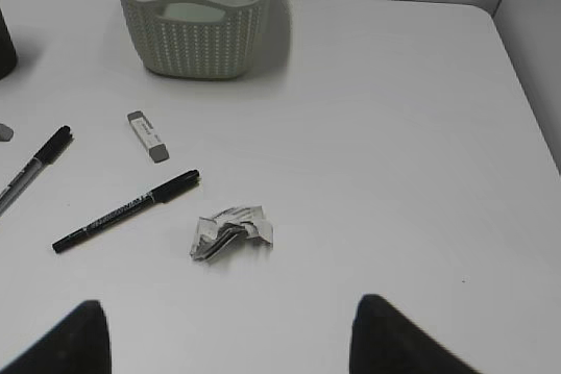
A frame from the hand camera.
**Moving the eraser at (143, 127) which way, right or left, would make it more off-centre in the picture?**
Left

**To slide the eraser toward the centre of the photo, which side of it should I push, right or left?**
Left

